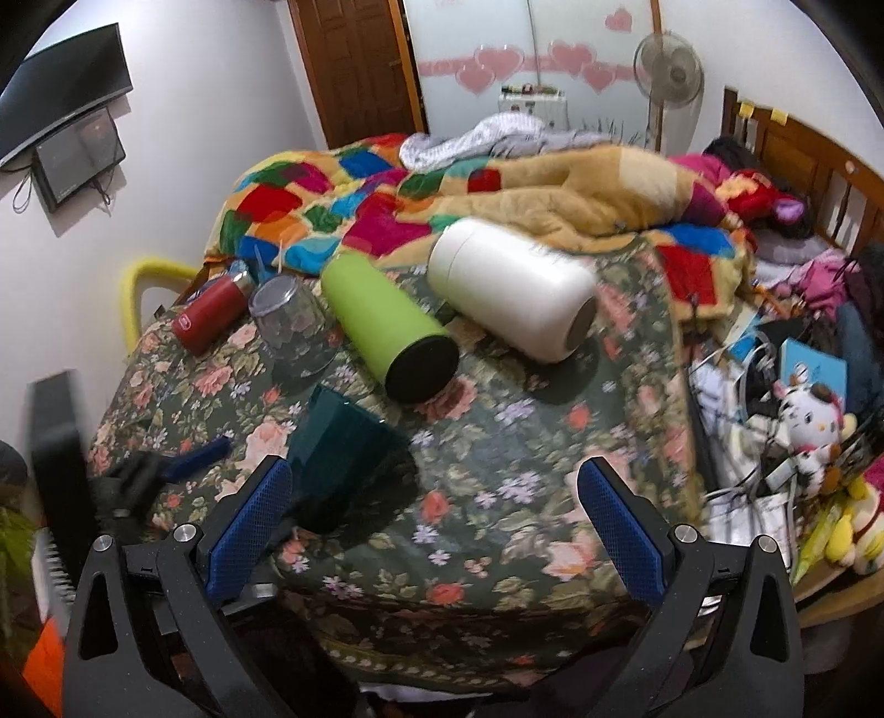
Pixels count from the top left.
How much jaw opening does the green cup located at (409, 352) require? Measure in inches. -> Best guess: 2.3 inches.
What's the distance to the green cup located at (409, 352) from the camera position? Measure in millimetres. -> Around 236 millimetres.
